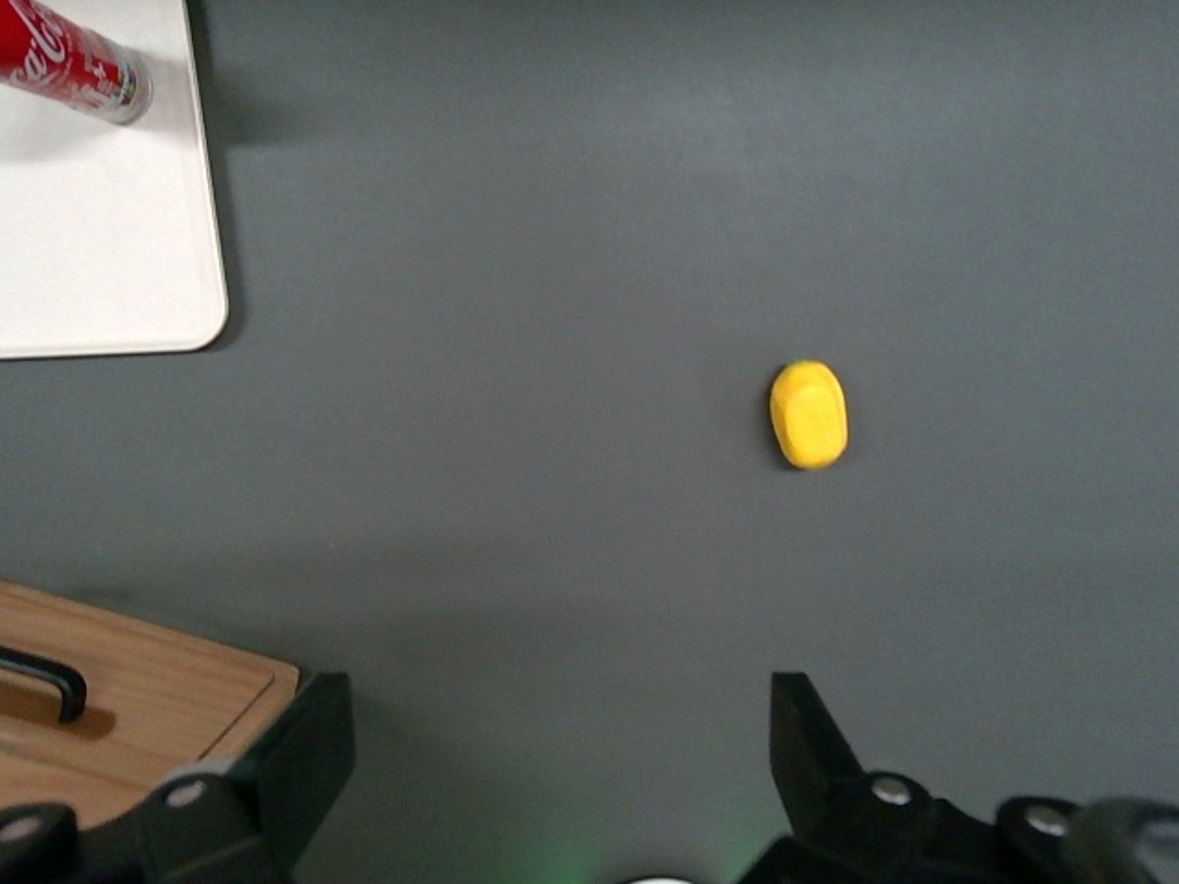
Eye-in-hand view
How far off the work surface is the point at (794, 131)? 0.00 m
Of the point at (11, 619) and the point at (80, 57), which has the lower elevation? the point at (11, 619)
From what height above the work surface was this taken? 0.54 m
